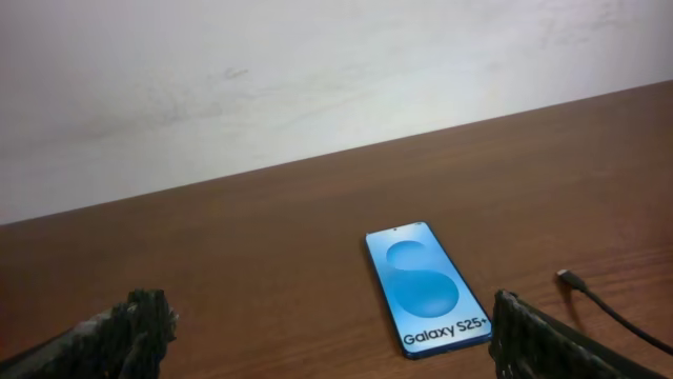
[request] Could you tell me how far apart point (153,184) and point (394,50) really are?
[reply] 0.488 m
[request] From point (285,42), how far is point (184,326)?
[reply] Roughly 0.430 m in a straight line.
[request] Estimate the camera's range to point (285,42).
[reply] About 0.543 m.
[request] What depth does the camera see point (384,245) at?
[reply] Looks like 0.374 m.
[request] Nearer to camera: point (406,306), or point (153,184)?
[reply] Point (406,306), I think.
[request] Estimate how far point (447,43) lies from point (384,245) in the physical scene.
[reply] I'd say 0.398 m.
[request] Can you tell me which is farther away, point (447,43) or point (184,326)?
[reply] Point (447,43) is deeper.
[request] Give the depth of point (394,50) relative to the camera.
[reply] Roughly 0.574 m.
